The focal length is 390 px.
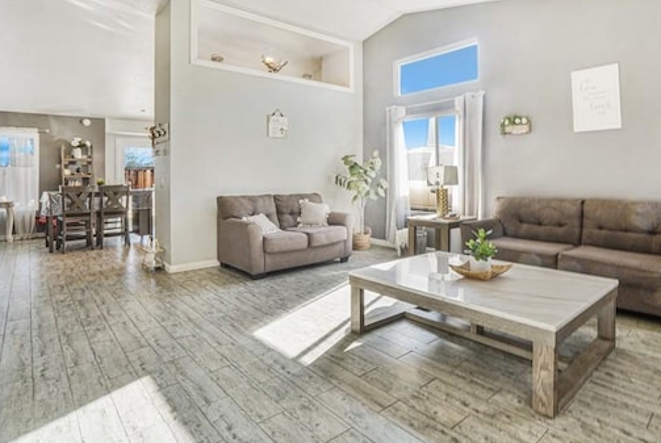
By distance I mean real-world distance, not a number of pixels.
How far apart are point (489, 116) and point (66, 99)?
751 cm

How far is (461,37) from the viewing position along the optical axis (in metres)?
4.87

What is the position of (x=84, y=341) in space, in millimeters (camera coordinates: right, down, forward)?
(-1633, 802, 2799)

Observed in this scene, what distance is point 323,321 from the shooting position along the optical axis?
2992mm

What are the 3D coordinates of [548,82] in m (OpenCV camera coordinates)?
(2.40, -1.53, 4.07)

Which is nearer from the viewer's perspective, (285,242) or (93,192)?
(285,242)

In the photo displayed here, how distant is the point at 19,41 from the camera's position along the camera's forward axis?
528cm

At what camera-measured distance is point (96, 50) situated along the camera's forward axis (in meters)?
5.71

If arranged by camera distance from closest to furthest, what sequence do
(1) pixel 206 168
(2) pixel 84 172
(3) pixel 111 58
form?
(1) pixel 206 168 < (3) pixel 111 58 < (2) pixel 84 172

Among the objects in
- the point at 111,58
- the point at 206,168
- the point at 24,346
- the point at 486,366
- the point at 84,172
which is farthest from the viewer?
the point at 84,172

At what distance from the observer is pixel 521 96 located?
14.2ft

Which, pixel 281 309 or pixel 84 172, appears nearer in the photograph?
pixel 281 309

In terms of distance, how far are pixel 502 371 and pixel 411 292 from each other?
0.65 m

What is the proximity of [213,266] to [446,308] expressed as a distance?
11.7ft

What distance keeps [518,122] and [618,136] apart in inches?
39.7

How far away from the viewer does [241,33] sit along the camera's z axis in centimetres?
560

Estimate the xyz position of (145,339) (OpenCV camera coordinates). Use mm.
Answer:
(-1235, 798, 2776)

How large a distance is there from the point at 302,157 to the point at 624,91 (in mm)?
3944

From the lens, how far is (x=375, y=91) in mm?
6177

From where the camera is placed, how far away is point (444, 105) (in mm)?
5127

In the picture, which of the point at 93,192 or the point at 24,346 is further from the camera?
the point at 93,192

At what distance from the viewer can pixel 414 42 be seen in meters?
5.51

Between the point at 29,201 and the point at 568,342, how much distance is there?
9.53 m
